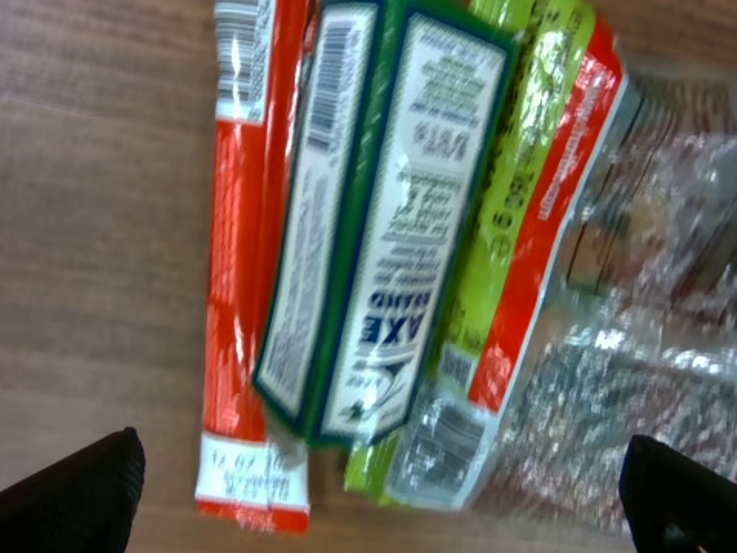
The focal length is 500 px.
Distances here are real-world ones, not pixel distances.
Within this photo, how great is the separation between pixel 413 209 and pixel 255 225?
37mm

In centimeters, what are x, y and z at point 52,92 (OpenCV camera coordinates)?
(-7.3, -4.3, 11.6)

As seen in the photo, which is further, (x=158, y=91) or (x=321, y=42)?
(x=158, y=91)

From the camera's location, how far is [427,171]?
9.5 centimetres

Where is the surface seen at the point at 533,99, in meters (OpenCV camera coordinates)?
(0.034, -0.037, 0.102)

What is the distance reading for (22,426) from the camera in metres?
0.14

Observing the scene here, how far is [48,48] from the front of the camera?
0.373 ft

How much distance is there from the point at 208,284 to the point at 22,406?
0.225 feet

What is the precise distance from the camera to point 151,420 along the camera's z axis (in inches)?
5.62

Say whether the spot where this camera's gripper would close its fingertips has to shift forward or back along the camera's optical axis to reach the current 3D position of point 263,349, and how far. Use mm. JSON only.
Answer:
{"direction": "forward", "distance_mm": 23}

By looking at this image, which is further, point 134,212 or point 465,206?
point 134,212

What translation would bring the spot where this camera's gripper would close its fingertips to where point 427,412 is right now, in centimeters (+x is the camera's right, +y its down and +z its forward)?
(1.3, 0.1, 3.4)

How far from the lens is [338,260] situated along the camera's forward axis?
0.10 metres

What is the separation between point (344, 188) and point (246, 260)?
0.03m

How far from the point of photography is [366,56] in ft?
0.29

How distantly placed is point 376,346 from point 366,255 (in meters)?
0.02

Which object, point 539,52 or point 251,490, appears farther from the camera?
point 251,490

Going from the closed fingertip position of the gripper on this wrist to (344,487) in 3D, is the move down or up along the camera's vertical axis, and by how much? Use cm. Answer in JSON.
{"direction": "down", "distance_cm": 3.0}

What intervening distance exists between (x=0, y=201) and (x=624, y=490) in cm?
15.4

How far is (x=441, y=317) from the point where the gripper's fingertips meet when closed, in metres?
0.04

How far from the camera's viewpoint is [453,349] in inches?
4.83

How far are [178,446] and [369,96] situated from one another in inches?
4.49

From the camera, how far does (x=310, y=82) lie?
0.322 feet

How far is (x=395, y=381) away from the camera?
0.11 metres

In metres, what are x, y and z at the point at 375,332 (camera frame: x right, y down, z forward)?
(0.002, 0.011, 0.102)
